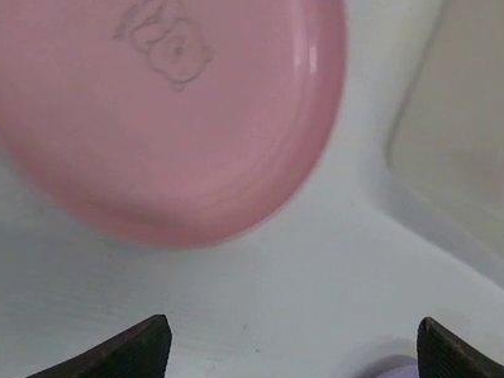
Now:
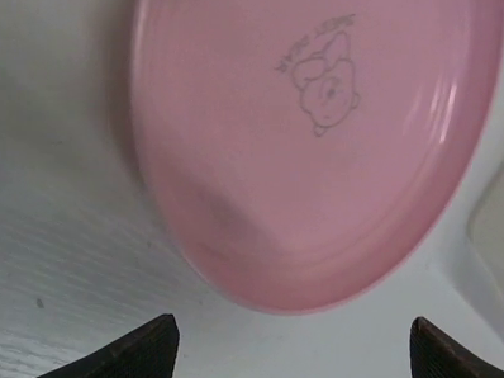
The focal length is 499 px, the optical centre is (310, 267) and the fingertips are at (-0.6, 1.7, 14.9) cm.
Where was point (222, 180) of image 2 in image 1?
[94, 144]
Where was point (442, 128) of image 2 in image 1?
[310, 61]
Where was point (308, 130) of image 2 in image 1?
[166, 87]
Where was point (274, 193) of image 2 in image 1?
[152, 148]
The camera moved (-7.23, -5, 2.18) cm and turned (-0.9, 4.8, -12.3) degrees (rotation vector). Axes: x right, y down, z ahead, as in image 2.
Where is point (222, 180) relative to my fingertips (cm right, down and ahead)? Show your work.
In image 1: (94, 144)
Lens distortion: small
Without the rotation = (94, 144) rotated by (0.9, -4.8, 12.3) degrees = (76, 81)
Disparity in x = 76 - 222 = -146 px
Pixels from centre = 76 - 310 = -234 px
Depth = (focal length * move right - pixels from centre * move ahead) / disparity = (499 * (-7.23) - (-234) * 2.18) / (-146) = (-3607.77 - (-510.12)) / (-146) = -3097.65 / (-146) = 21.2 cm
Right of the camera = (x - centre x) * depth / focal length = (222 - 310) * 21.2 / 499 = -3.7 cm
Down from the camera = (y - centre y) * depth / focal length = (180 - 267) * 21.2 / 499 = -3.7 cm
Offset = (right, down, depth) - fingertips = (-3.7, -3.7, 21.2) - (-0.6, 1.7, 14.9) = (-3.1, -5.4, 6.3) cm
If I closed now, would that point be between the fingertips? no
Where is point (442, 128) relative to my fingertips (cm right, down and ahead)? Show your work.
In image 1: (310, 61)
Lens distortion: small
Without the rotation = (310, 61) rotated by (0.9, -4.8, 12.3) degrees = (313, 52)
Disparity in x = 313 - 442 = -129 px
Pixels from centre = 313 - 310 = 3 px
Depth = (focal length * move right - pixels from centre * move ahead) / disparity = (499 * (-7.23) - 3 * 2.18) / (-129) = (-3607.77 - 6.54) / (-129) = -3614.31 / (-129) = 28.0 cm
Right of the camera = (x - centre x) * depth / focal length = (442 - 310) * 28.0 / 499 = 7.4 cm
Down from the camera = (y - centre y) * depth / focal length = (128 - 267) * 28.0 / 499 = -7.8 cm
Offset = (right, down, depth) - fingertips = (7.4, -7.8, 28.0) - (-0.6, 1.7, 14.9) = (8.0, -9.5, 13.1) cm
If I closed now, would that point be between the fingertips? no
